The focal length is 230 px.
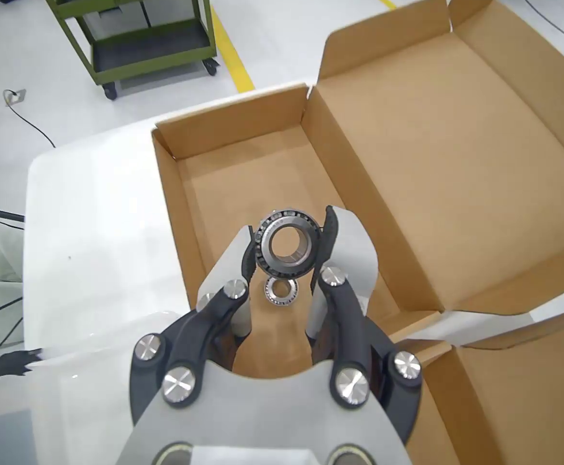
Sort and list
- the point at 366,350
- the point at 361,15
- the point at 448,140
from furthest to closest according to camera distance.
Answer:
the point at 361,15, the point at 448,140, the point at 366,350

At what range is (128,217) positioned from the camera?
0.995ft

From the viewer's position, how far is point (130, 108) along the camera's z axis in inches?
45.11

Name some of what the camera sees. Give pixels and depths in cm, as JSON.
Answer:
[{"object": "large bearing", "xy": [287, 245], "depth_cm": 28.7}]

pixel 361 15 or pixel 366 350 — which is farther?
pixel 361 15

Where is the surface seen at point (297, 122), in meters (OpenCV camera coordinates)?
(0.023, -0.170, 0.348)

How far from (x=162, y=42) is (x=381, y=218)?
60.67 inches

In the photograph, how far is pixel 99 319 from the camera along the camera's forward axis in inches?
10.14

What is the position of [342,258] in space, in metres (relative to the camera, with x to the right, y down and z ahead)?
(0.024, 0.010, 0.094)

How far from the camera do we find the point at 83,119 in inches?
43.65

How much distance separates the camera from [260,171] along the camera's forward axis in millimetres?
324

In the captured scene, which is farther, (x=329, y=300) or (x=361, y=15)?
(x=361, y=15)

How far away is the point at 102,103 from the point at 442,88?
60.97 inches

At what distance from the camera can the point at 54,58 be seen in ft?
4.218

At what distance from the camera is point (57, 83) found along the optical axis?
1.201m

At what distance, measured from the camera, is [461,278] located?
0.684 feet

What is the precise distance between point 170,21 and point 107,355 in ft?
5.560

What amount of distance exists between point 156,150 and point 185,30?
56.25 inches
